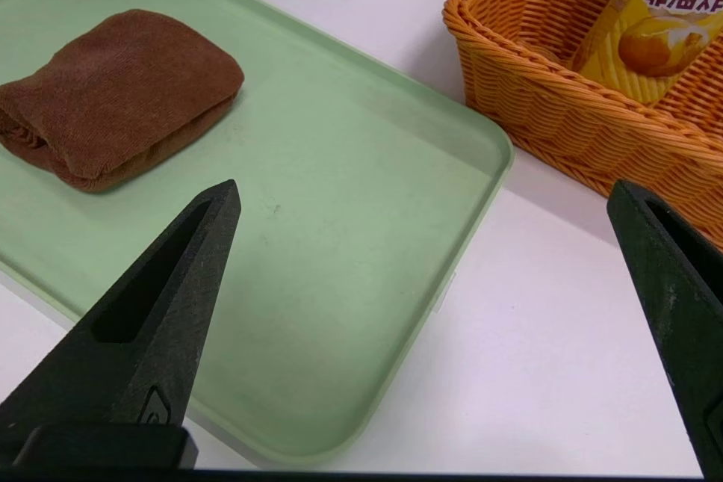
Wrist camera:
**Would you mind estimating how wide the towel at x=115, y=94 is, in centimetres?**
It measures about 8.5 centimetres.

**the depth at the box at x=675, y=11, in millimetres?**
The depth is 279 millimetres.

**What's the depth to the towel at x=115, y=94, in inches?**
It's about 9.9 inches away.

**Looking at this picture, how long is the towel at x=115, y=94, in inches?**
It comes to about 5.1 inches.

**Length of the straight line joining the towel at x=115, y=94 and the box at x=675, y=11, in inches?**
About 12.4 inches, straight-line.

